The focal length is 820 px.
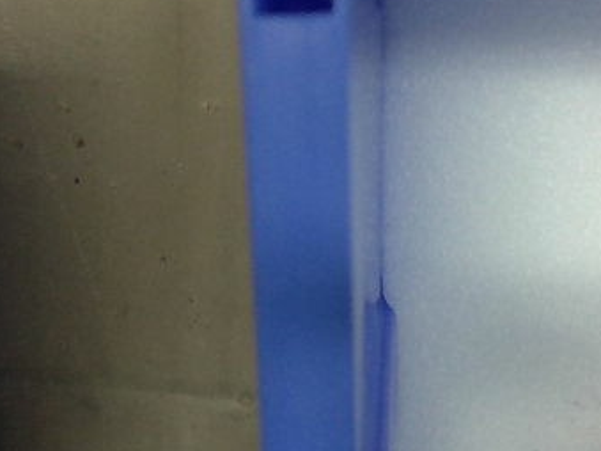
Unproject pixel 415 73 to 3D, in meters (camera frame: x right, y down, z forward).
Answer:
(0.028, -0.037, 0.198)

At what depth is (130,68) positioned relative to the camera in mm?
219

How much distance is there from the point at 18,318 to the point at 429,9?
0.147m

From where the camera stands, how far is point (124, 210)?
0.230 metres

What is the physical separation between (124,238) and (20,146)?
39mm

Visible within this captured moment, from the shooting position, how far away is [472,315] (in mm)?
212

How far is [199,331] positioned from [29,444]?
68 mm

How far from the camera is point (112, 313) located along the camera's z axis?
0.239m

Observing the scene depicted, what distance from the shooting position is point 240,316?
0.768 ft

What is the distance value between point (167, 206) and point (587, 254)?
11.2 cm

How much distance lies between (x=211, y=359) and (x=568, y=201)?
108 mm

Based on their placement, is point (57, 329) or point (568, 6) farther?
point (57, 329)

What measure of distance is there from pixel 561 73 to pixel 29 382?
0.573ft

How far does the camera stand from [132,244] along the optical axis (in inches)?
9.14

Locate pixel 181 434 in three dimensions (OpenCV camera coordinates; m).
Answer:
(-0.035, 0.062, 0.246)

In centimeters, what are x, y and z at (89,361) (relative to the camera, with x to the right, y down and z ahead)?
(-6.2, 4.0, 24.4)

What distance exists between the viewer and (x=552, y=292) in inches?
8.16

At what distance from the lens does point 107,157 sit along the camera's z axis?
0.743 ft

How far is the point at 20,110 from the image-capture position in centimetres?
22.6
